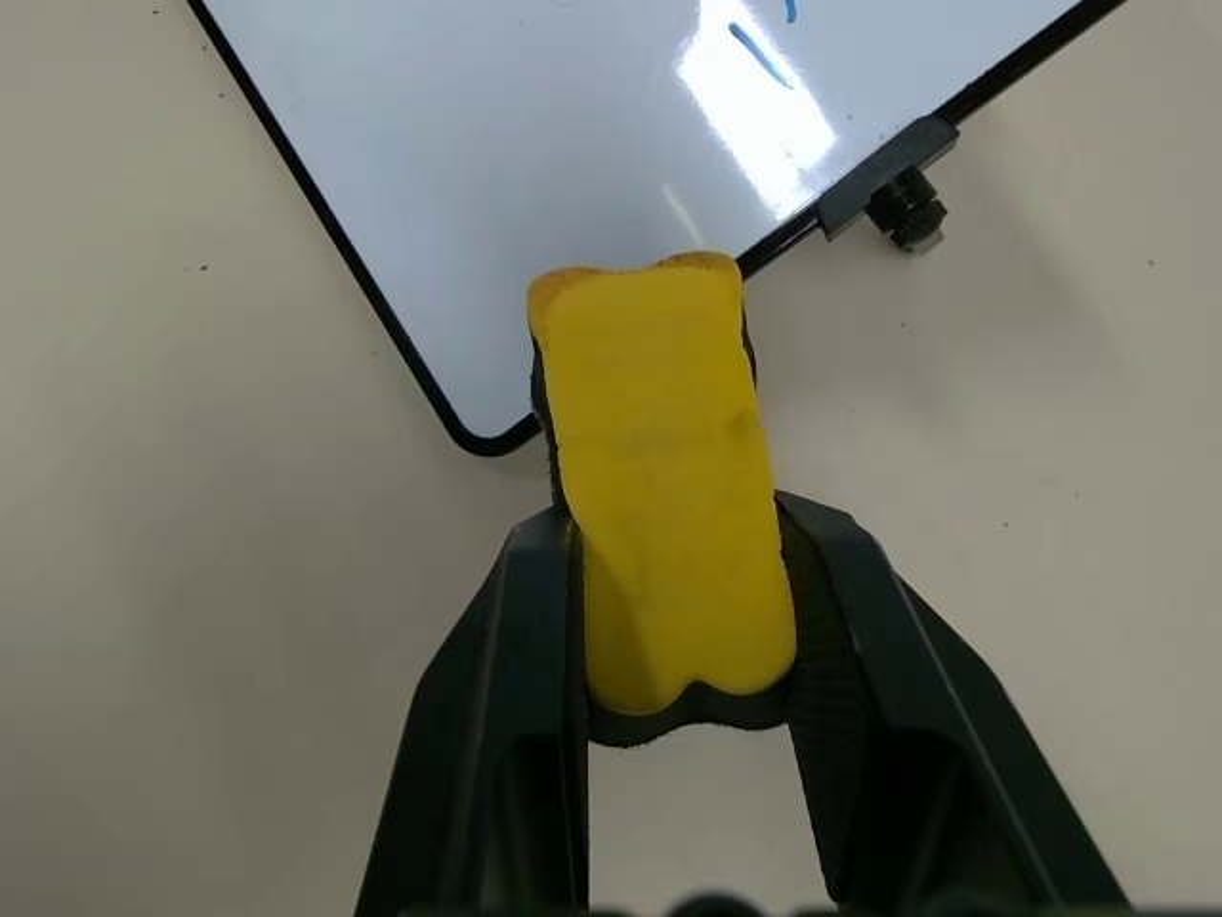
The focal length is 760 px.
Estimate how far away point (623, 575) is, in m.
0.083
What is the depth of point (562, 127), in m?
0.175
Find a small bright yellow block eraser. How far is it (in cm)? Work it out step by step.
Location: (646, 371)
Endpoints: (566, 498), (768, 466)
Size in pixels = sqrt((768 - 566)^2 + (498 - 466)^2) = 205 px
Actual size ≈ 2.4 cm
Distance from the camera = focal length * actual size / size in pixels = 760 * 2.4 / 205 = 8.9 cm
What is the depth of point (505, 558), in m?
0.080
